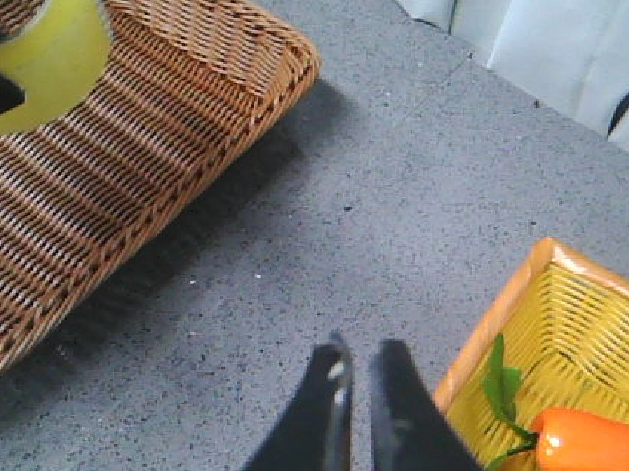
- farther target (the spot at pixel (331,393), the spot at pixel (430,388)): the spot at pixel (430,388)
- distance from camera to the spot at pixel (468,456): 0.080 metres
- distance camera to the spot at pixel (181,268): 0.493 metres
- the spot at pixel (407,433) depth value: 0.084 metres
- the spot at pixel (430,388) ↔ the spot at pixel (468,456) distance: 0.387 metres
